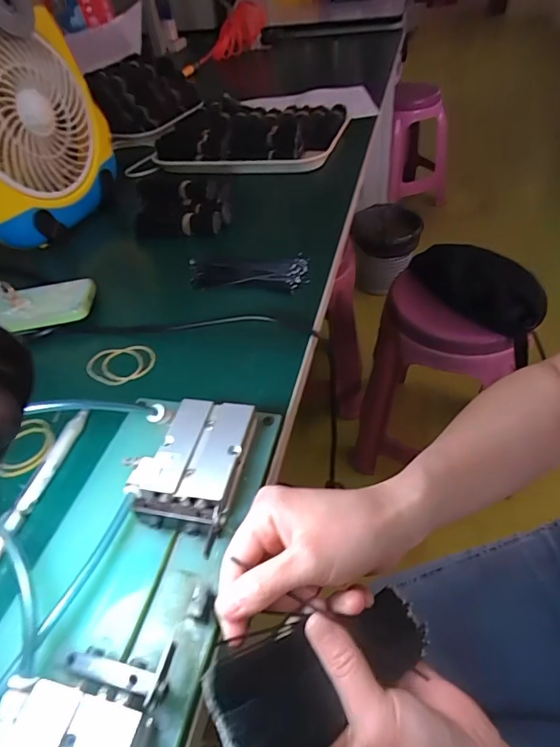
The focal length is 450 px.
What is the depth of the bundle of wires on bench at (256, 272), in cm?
48.1
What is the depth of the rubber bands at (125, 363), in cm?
40.7
